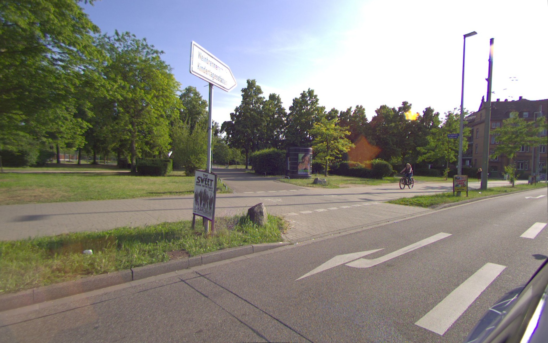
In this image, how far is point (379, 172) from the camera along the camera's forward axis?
3245 cm

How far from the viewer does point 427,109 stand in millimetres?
53791

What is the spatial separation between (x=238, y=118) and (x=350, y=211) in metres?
37.5

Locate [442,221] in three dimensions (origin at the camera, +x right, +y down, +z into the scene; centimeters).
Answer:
(499, 149, 820)

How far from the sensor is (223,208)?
843cm

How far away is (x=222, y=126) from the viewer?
149 ft

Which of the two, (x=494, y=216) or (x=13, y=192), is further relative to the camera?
(x=13, y=192)

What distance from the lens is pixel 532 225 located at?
7945 millimetres

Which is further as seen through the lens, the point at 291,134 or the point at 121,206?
the point at 291,134

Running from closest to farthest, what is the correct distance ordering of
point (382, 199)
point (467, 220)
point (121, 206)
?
1. point (121, 206)
2. point (467, 220)
3. point (382, 199)

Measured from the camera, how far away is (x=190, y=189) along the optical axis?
41.4ft

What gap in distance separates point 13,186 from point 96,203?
7.42 m

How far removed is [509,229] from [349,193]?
723cm

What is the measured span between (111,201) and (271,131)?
37.9 metres

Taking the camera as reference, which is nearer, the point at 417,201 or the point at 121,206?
the point at 121,206

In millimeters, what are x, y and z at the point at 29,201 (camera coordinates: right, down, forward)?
(-6798, 908, 7992)

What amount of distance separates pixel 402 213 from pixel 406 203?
7.66 ft

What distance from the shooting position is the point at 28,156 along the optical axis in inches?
1169

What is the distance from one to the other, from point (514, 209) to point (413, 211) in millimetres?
4764

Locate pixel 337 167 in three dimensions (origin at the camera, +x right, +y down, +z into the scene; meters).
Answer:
(9.54, -0.16, 40.26)

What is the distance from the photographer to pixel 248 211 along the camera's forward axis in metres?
7.03

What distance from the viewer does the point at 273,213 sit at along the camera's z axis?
7.79 m

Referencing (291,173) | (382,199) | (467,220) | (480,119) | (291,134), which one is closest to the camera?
(467,220)
